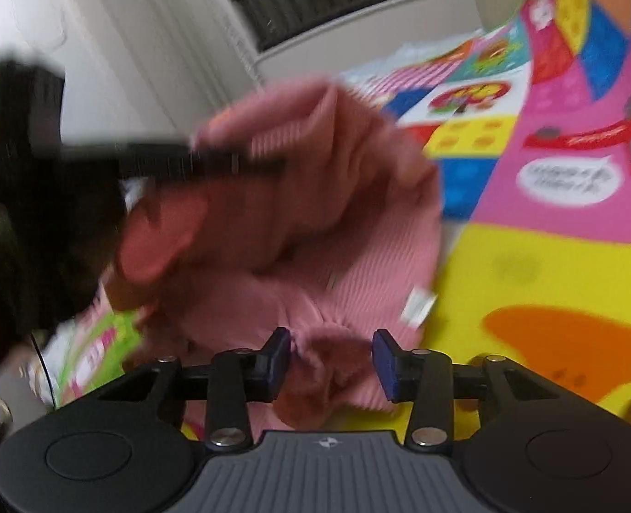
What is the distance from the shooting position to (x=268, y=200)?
0.634 ft

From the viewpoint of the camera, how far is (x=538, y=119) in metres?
0.287

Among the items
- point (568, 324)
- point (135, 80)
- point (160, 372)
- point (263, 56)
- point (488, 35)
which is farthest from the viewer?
point (263, 56)

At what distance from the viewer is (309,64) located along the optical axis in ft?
6.888

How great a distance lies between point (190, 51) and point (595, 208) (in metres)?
2.710

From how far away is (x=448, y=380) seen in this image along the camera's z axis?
7.7 centimetres

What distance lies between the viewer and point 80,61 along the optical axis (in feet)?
4.862

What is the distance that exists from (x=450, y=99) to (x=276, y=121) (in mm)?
384

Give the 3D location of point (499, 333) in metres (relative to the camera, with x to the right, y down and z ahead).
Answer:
(0.095, 0.040, 0.156)

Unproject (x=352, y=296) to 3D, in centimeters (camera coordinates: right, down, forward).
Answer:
(2.1, 2.3, 19.7)

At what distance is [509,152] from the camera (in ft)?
0.887

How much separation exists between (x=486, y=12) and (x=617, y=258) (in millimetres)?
1145

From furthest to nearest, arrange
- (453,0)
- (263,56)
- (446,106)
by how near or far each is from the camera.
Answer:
1. (263,56)
2. (453,0)
3. (446,106)

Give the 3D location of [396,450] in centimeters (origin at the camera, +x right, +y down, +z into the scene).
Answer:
(1.4, 3.5, 5.3)

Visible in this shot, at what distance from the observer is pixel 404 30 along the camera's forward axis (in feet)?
5.764

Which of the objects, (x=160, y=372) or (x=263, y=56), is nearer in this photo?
(x=160, y=372)

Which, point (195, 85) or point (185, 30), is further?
point (195, 85)

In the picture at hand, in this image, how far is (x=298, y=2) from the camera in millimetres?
1901

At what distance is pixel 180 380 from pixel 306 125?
139mm

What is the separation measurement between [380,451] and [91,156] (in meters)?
0.168

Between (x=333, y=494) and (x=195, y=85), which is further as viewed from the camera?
(x=195, y=85)

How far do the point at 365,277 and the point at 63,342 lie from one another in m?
0.514

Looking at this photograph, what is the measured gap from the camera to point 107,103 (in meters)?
1.675
